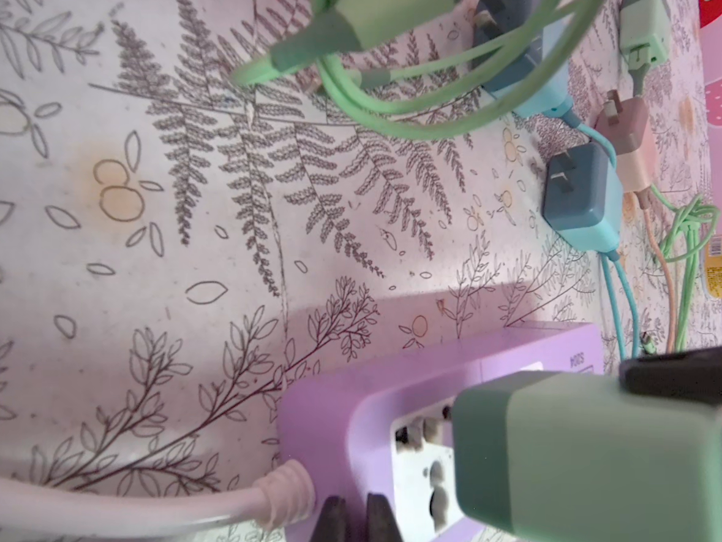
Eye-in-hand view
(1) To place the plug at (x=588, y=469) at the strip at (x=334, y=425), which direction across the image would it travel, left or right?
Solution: Left.
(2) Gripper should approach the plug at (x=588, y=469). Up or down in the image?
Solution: Up.
